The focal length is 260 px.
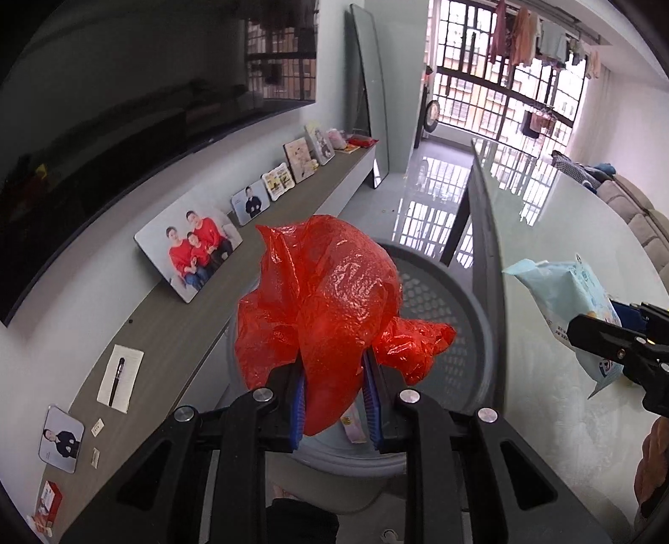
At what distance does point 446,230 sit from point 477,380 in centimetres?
159.9

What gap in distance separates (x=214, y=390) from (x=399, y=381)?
0.667 m

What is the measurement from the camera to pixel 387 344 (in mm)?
130

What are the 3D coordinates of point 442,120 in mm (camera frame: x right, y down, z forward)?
(1593, -2269, 3147)

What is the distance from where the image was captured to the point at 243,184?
3.136 feet

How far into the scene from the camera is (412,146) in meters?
2.094

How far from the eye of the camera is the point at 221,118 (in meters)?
0.626

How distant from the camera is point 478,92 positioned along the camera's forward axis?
261.6cm

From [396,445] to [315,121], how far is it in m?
1.558

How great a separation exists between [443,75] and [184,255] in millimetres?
3943

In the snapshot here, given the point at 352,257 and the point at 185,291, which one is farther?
the point at 185,291

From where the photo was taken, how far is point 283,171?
1.042 m

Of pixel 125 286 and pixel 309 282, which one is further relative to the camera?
pixel 125 286

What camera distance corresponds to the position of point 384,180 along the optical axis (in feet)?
6.832

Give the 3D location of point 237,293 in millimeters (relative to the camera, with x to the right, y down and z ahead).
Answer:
(-268, 58, 678)

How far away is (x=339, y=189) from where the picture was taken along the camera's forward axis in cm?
118.6

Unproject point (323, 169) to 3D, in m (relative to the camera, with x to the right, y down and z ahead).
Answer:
(-0.059, -0.522, 1.258)

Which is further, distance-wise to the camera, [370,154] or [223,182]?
[370,154]

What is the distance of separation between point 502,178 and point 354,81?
1665 millimetres

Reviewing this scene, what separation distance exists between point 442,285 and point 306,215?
0.742 m

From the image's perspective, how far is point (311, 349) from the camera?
90 mm

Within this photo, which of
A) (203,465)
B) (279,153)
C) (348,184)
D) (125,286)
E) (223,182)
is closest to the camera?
(203,465)

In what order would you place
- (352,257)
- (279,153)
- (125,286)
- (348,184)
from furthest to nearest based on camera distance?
(348,184) > (279,153) > (125,286) > (352,257)
